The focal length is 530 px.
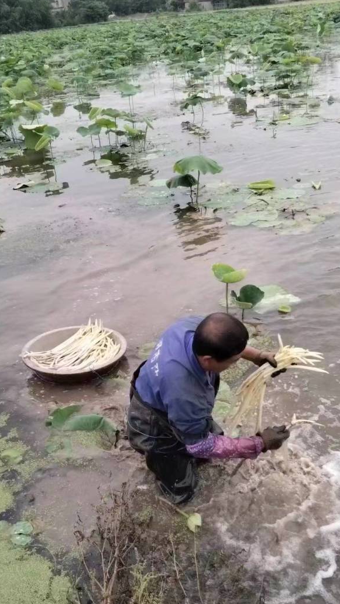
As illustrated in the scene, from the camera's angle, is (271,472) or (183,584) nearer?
(183,584)

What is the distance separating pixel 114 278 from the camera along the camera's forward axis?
5.18 metres

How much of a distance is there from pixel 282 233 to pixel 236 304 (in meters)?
1.76

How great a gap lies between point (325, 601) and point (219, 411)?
4.34 ft

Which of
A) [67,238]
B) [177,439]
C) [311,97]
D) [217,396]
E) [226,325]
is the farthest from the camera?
[311,97]

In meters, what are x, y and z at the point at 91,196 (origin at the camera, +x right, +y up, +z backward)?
(-1.08, 1.44, -7.29)

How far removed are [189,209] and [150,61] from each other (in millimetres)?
16240

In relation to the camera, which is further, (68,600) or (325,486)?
(325,486)

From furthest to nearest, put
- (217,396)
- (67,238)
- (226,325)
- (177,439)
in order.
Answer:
1. (67,238)
2. (217,396)
3. (177,439)
4. (226,325)

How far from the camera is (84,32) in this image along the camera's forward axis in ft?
106

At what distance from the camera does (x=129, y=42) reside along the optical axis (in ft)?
72.1

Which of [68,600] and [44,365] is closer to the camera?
[68,600]

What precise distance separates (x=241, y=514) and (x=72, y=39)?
95.0 feet

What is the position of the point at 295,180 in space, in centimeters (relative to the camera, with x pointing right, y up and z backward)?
(162, 157, -696)

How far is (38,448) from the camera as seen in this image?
329 centimetres

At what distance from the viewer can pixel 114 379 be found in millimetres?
3864

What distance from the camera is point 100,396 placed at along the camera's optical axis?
3737 mm

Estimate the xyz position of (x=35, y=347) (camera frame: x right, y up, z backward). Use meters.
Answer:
(-1.04, -0.35, -4.03)

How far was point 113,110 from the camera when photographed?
339 inches

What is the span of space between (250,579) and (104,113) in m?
7.63

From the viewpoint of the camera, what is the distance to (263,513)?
9.06 ft

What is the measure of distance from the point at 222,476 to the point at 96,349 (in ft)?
4.60

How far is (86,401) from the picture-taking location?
370 cm
